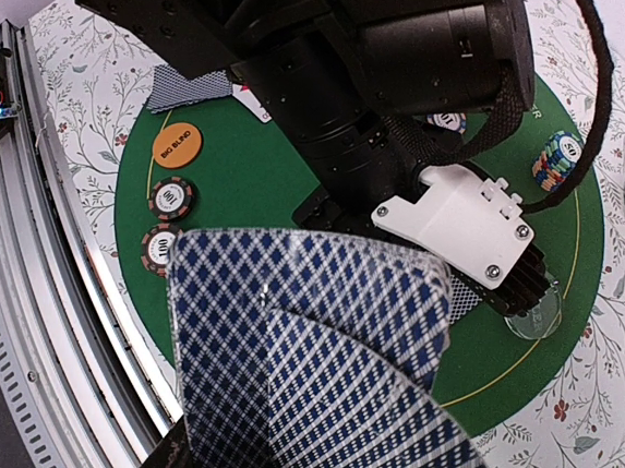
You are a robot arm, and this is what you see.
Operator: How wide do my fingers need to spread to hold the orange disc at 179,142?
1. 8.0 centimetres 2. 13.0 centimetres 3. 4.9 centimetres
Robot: 3
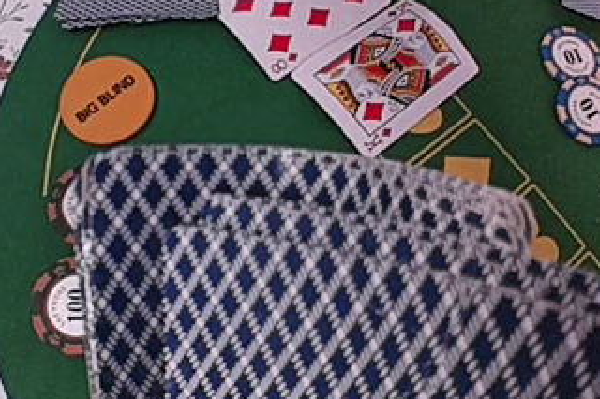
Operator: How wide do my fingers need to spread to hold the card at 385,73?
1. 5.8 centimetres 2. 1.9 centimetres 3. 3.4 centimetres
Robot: 1
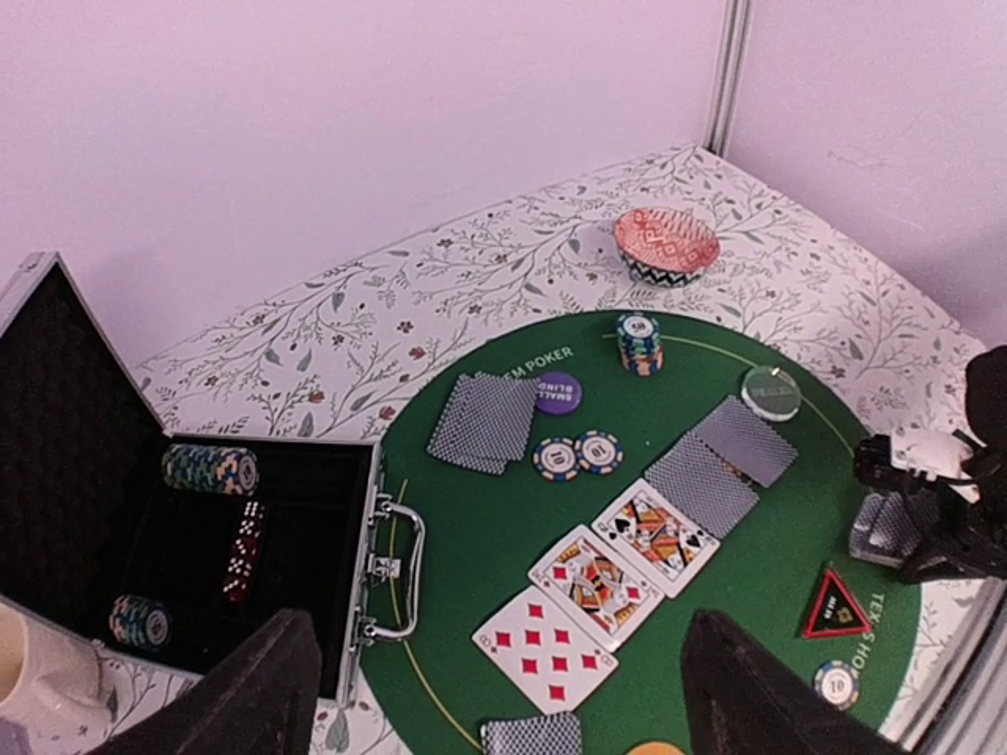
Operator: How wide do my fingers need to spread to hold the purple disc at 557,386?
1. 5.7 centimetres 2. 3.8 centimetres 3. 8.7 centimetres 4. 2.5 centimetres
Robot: 2
